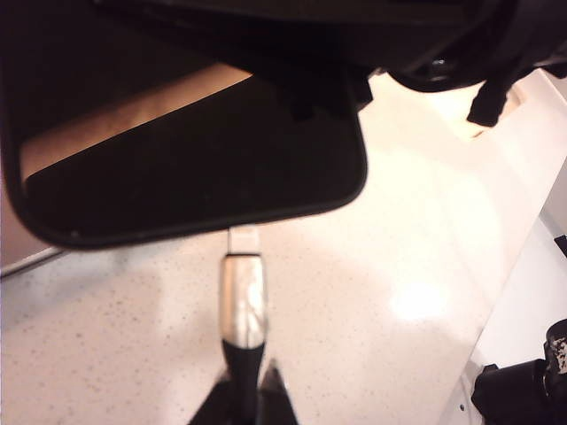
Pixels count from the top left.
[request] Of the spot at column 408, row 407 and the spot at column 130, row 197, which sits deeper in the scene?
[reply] the spot at column 408, row 407
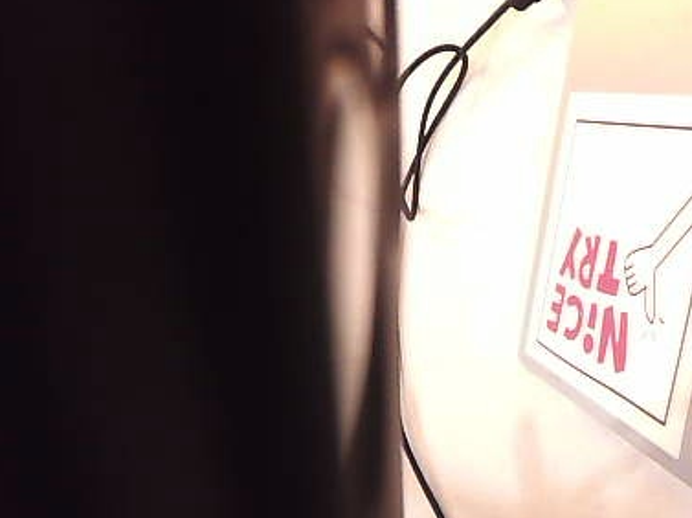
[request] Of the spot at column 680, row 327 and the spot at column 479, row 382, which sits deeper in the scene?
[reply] the spot at column 479, row 382
